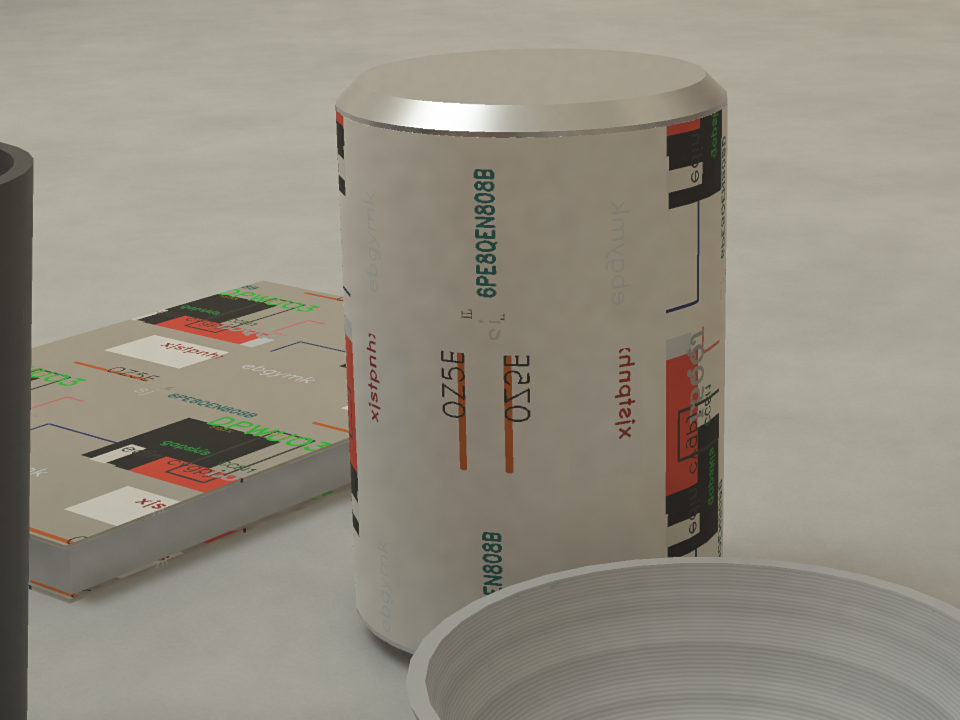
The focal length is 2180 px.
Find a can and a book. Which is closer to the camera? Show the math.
Can: at (529, 321), depth ≈ 38.7 cm
Book: at (182, 432), depth ≈ 51.9 cm
Comparison: 38.7 < 51.9
Answer: can
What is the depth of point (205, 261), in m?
0.736
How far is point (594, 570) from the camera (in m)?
0.381
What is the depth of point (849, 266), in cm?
71.0
